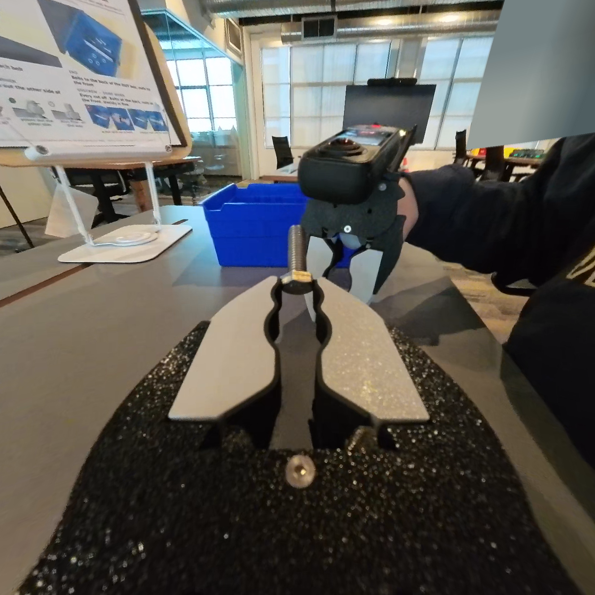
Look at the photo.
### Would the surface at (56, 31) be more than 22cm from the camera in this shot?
Yes.

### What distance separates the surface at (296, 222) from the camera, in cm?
36.8cm.

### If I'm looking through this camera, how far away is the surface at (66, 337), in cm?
26.5cm.

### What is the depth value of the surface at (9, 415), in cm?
18.8cm.

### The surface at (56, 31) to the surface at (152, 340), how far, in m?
0.497m.

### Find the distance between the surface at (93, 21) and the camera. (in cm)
40.1cm.

